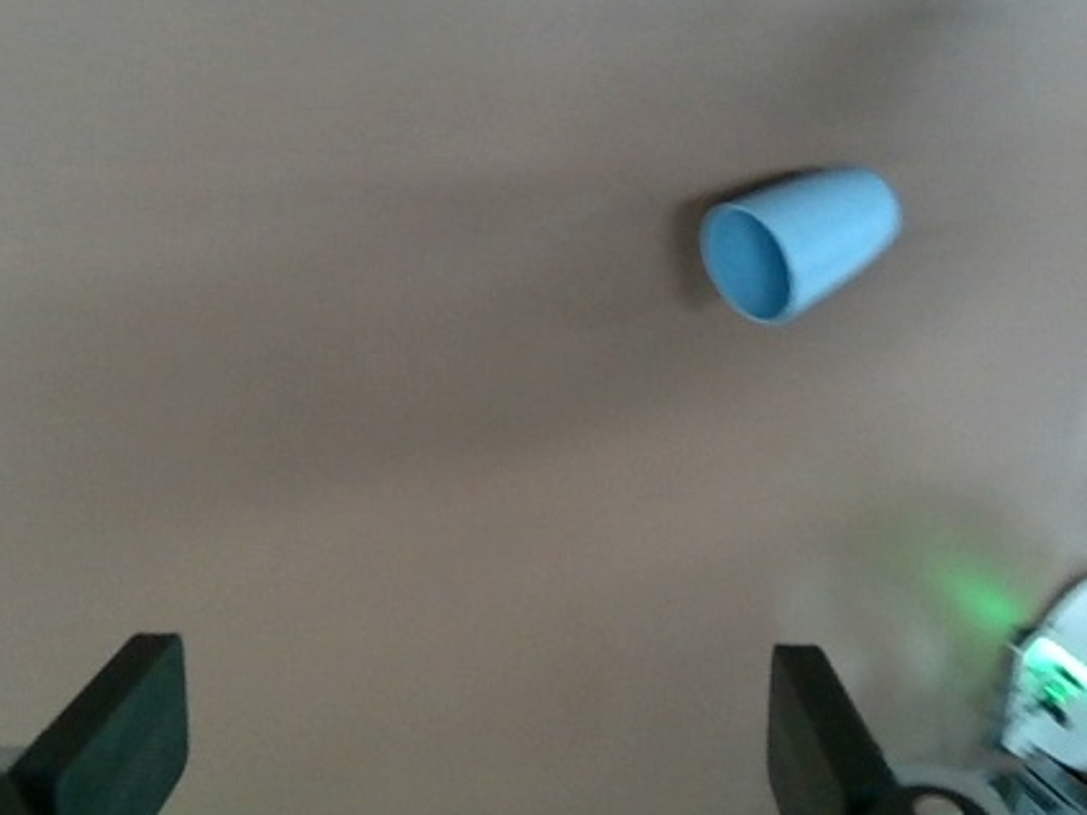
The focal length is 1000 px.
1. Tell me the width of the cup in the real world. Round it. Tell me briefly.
The span of the cup from edge to edge is 0.08 m.
